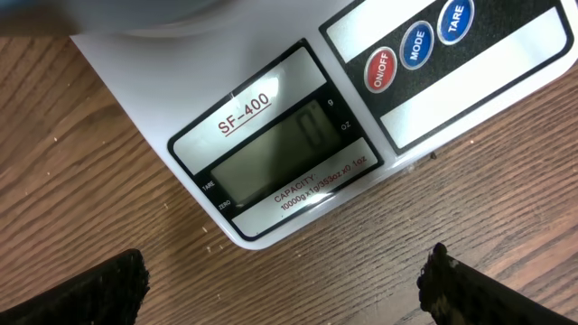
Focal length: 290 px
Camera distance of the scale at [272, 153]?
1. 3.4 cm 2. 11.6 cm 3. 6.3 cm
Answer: 2. 11.6 cm
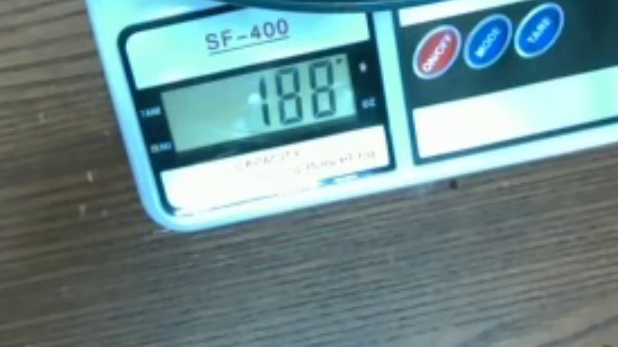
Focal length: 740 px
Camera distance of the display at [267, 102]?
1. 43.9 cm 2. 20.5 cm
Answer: 2. 20.5 cm
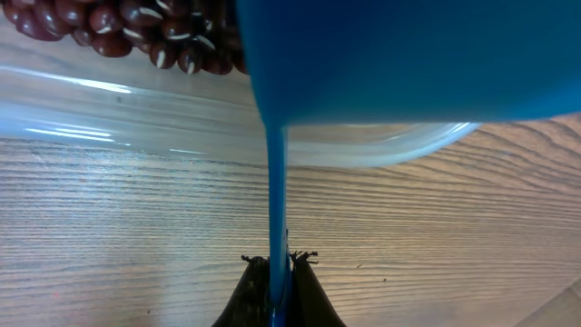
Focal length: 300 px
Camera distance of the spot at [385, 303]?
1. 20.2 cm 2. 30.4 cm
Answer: 2. 30.4 cm
